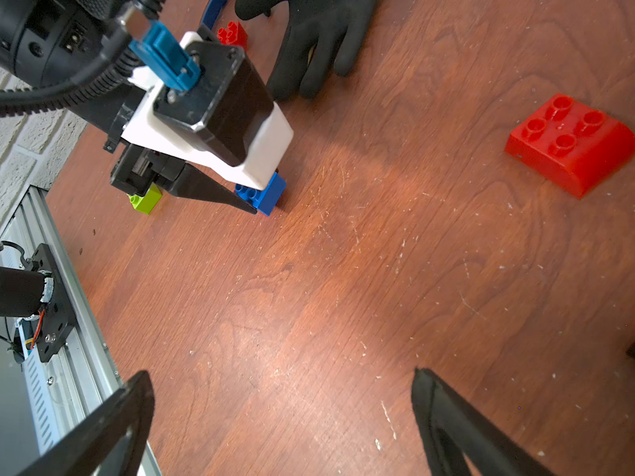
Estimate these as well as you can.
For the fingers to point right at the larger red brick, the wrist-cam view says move up.
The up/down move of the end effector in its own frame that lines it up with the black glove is 12.9 cm up.
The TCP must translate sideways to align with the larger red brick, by 15.4 cm to the right.
